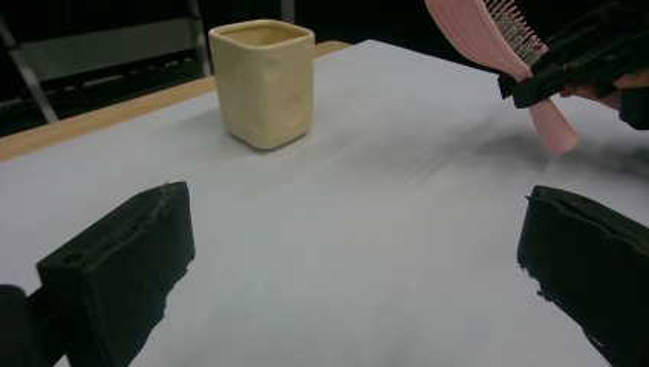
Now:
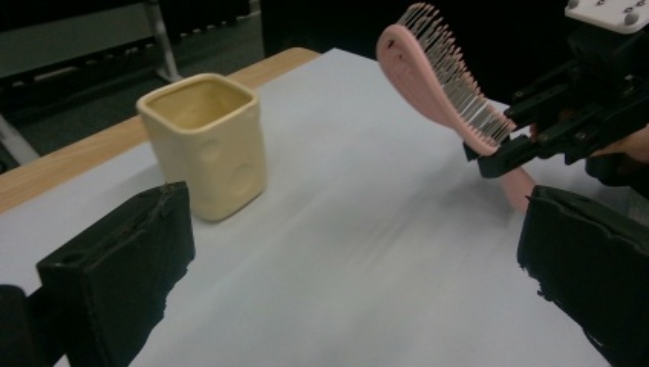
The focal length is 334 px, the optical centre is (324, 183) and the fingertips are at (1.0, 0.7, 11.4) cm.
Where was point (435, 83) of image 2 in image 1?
[481, 3]
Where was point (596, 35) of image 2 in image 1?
out of view
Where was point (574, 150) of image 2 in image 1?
[603, 73]
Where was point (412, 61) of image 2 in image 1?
out of view
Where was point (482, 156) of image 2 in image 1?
[518, 83]
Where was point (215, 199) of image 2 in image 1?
[268, 123]
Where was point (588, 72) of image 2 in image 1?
[617, 9]
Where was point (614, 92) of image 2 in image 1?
[642, 19]
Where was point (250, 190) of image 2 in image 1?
[298, 125]
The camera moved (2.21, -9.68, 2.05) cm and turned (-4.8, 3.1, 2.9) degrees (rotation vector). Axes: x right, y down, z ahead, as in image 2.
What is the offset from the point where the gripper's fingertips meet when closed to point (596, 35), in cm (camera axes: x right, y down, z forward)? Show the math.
Same point in image 1: out of view, so can't triangulate
Estimated depth: about 23.1 cm
Right of the camera: about 19.0 cm
Down from the camera: about -10.4 cm
From the fingertips = (right, down, depth) - fingertips = (19.0, -10.4, 23.1) - (1.0, 0.7, 11.4) = (18.0, -11.1, 11.7) cm
Between the fingers? no
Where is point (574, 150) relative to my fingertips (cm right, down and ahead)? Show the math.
Same point in image 1: (603, 73)
Lens distortion: small
Without the rotation = (603, 73) rotated by (4.8, -3.1, -2.9) degrees = (576, 33)
Parallax in y = 33 - 150 = -117 px
Pixels from centre = 33 - 183 = -150 px
Depth = (focal length * move down - pixels from centre * move ahead) / parallax = (334 * (-9.68) - (-150) * 2.05) / (-117) = (-3233.12 - (-307.5)) / (-117) = -2925.62 / (-117) = 25.0 cm
Right of the camera: about 19.0 cm
Down from the camera: about -2.5 cm
From the fingertips = (right, down, depth) - fingertips = (19.0, -2.5, 25.0) - (1.0, 0.7, 11.4) = (18.0, -3.2, 13.6) cm
Between the fingers? no
